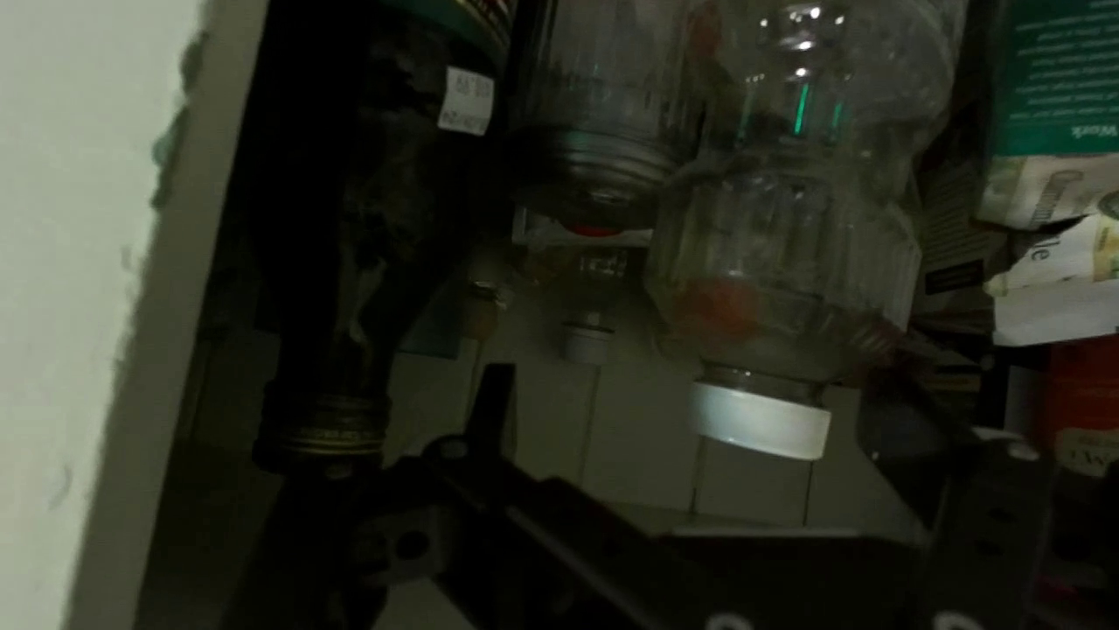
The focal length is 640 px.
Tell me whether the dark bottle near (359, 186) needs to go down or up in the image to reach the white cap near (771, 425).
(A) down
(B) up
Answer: (A)
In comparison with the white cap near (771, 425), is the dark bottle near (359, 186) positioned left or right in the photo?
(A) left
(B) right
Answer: (A)
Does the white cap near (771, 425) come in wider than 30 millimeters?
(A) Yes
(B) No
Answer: (B)
